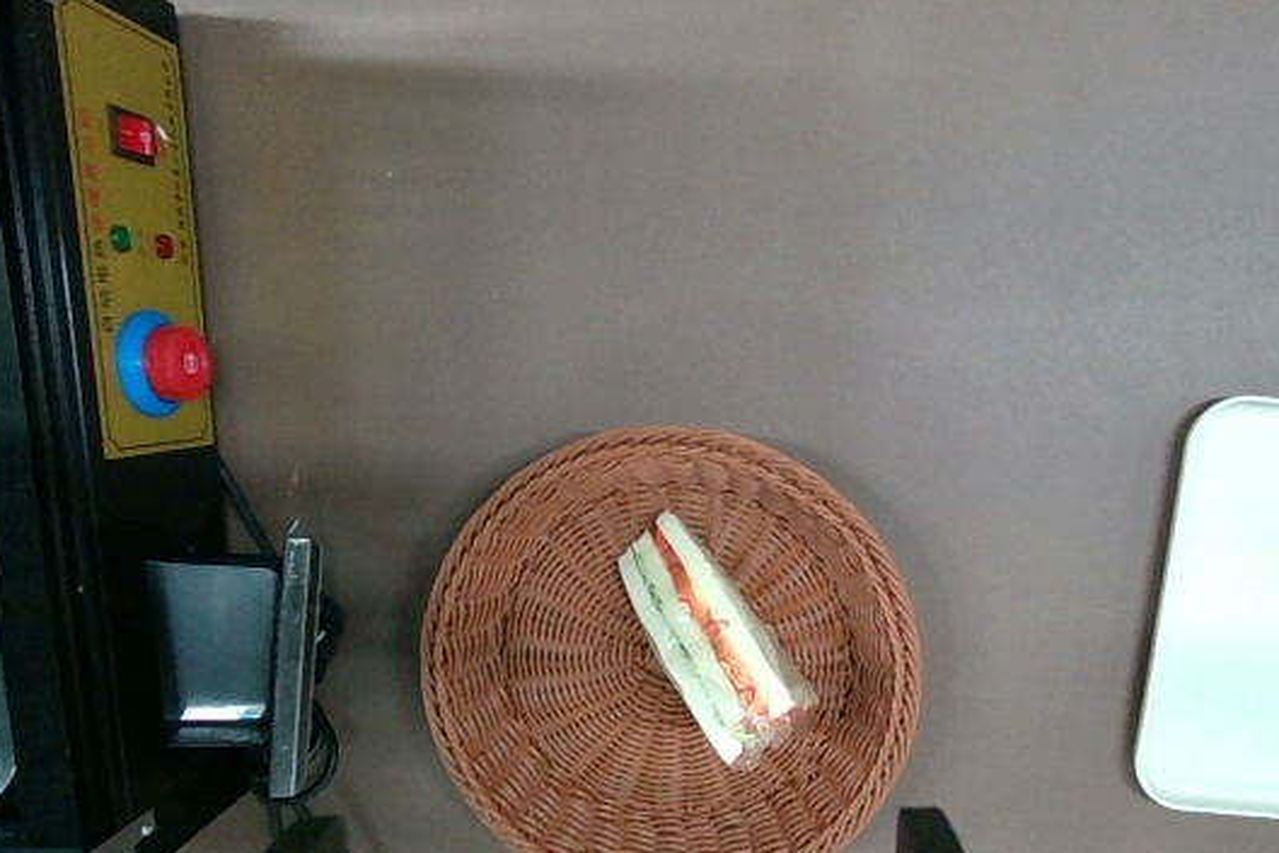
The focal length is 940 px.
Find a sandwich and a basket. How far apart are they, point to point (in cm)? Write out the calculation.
Sandwich: pixel (714, 639), depth ≈ 50.0 cm
Basket: pixel (511, 670), depth ≈ 59.5 cm
Offset across the image ≈ 13.6 cm
Depth offset = 59.5 − 50.0 = 9.5 cm
Total distance = √(offset across the image² + depth offset²) = √(13.6² + 9.5²) = 16.6 cm
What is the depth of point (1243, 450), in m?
0.57
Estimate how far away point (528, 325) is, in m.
0.57
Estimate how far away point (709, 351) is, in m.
0.57
